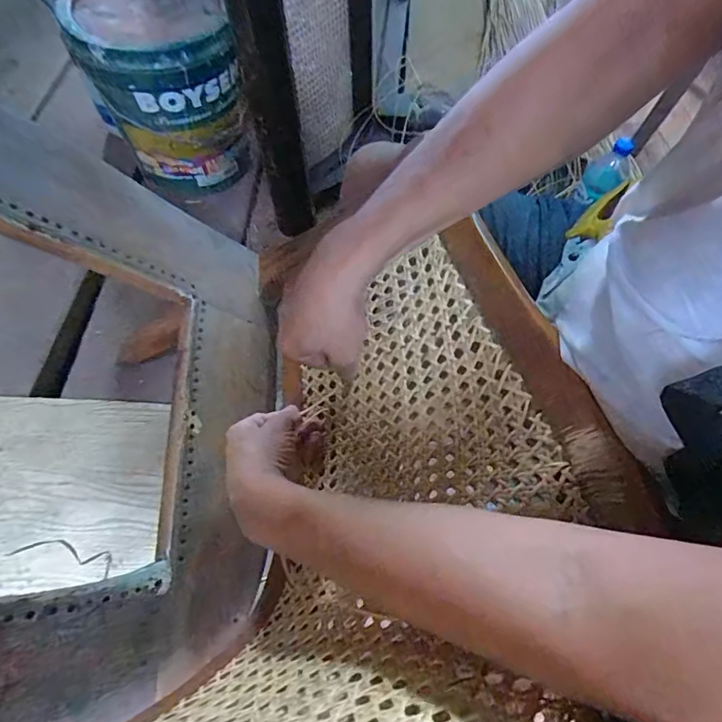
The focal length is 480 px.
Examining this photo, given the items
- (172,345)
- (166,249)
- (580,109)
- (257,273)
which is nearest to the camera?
(580,109)

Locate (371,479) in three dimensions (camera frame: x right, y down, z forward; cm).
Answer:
(1.0, 10.4, 41.7)

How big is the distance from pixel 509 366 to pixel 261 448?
0.211 metres

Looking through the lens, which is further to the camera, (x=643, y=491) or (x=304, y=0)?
(x=304, y=0)

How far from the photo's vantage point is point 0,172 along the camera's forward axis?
1.449 feet

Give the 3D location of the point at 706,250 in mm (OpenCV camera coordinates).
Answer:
(182, -58, 241)

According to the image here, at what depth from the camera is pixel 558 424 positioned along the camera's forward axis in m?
0.343

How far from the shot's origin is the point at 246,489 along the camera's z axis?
0.357 meters

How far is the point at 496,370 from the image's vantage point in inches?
14.96

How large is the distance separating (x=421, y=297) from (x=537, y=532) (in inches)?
9.84

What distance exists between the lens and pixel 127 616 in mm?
401

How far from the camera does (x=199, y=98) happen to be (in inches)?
35.22

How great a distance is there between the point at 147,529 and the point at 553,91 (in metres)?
0.785

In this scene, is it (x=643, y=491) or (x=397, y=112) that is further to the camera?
(x=397, y=112)

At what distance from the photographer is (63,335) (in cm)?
92.2

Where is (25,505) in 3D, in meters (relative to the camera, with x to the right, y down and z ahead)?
(-0.522, 0.226, 0.772)

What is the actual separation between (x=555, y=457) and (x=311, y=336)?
199mm

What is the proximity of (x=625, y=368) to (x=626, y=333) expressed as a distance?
0.074 feet

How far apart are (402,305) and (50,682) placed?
399 millimetres

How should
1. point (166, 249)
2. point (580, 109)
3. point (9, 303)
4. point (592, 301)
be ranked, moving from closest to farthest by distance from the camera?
point (580, 109), point (592, 301), point (166, 249), point (9, 303)

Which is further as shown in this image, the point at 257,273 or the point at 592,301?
the point at 257,273

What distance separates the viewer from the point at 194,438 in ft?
1.637

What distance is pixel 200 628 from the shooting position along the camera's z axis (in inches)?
17.45
